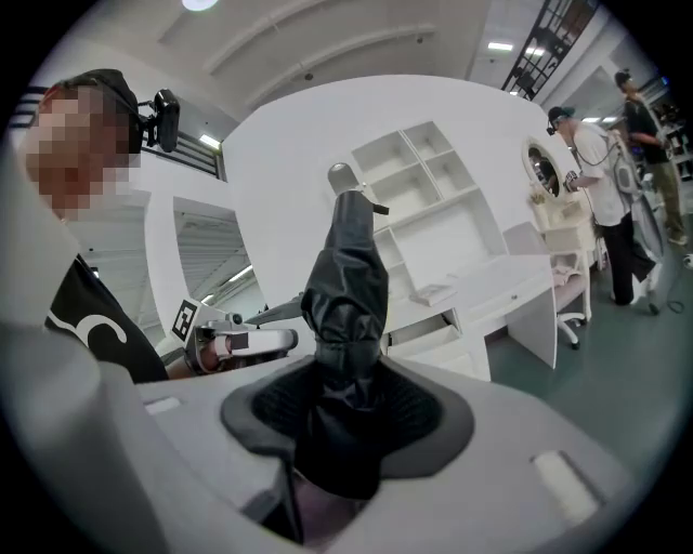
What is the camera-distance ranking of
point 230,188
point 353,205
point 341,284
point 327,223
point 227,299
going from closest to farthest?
point 341,284 → point 353,205 → point 327,223 → point 230,188 → point 227,299

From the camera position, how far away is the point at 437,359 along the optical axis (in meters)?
0.47

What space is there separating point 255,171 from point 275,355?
2.23m

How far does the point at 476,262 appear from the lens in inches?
43.88

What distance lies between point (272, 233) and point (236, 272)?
3.32 metres

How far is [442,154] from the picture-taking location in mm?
925

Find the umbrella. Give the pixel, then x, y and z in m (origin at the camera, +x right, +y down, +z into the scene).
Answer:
(347, 286), at (0.000, 0.006, 0.094)

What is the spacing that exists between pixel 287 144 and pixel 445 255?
1991mm

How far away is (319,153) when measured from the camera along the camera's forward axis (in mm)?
1395

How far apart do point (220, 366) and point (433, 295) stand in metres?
0.88

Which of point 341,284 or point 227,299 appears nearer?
point 341,284

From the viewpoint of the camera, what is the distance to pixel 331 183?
113.0 centimetres

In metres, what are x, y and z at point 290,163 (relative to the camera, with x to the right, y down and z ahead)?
(-0.596, -1.183, 1.486)

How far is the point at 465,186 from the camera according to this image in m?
1.01

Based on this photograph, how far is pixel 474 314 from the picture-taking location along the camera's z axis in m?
0.65

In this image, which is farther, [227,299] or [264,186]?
[227,299]

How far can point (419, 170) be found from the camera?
3.436 ft

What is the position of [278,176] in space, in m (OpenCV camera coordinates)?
(-0.734, -1.063, 1.531)
